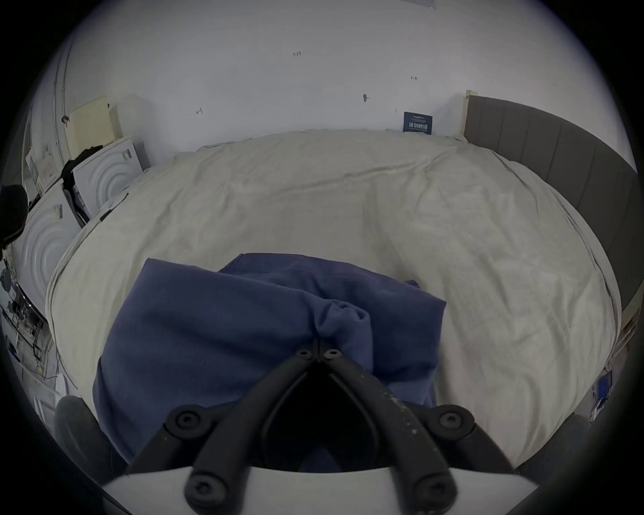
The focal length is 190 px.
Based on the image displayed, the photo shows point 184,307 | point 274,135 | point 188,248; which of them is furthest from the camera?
point 274,135

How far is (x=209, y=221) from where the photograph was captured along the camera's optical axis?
0.232 metres

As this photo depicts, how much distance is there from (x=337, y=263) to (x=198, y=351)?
0.373 ft

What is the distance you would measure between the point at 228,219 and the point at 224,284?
15.4 centimetres

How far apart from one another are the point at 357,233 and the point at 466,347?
0.150 metres

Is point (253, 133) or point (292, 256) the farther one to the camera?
point (253, 133)

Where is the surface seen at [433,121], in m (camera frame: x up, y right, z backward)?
(0.780, 0.632, -0.780)

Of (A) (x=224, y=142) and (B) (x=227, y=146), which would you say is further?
(A) (x=224, y=142)

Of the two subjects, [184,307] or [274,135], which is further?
[274,135]

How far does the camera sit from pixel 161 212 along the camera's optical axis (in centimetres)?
27.3

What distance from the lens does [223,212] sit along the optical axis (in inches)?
9.58

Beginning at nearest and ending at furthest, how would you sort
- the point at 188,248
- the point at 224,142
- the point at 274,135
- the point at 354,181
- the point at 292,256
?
the point at 292,256
the point at 188,248
the point at 354,181
the point at 274,135
the point at 224,142

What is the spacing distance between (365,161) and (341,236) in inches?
9.64

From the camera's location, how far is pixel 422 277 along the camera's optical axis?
0.153m

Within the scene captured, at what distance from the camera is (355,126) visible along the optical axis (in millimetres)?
866

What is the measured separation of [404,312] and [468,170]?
440 mm

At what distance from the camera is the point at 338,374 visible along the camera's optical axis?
7.0 centimetres

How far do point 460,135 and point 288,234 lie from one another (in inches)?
46.34

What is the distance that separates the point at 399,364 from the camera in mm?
96

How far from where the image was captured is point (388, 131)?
77.1 centimetres

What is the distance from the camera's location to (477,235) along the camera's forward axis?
0.620ft

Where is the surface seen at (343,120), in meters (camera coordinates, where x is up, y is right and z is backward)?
(0.739, 0.113, -0.850)

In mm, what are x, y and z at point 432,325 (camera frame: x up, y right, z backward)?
(-40, 66, -97)
